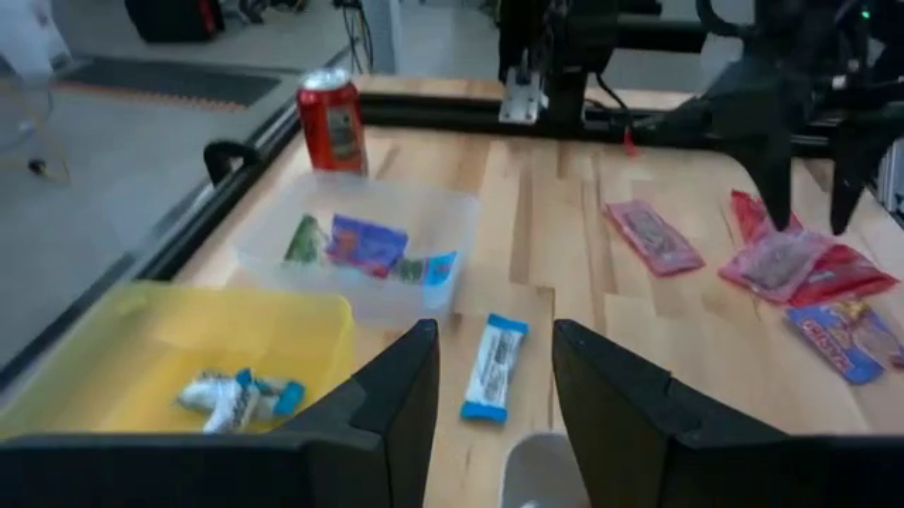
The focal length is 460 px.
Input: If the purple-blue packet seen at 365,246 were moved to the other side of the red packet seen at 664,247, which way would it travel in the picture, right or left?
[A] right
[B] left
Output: A
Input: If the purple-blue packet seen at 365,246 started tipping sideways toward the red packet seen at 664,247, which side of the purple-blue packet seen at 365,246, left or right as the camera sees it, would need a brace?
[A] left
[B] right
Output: B
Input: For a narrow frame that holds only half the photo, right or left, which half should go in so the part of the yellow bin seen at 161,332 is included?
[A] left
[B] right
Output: A
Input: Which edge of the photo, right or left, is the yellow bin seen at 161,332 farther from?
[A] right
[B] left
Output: A
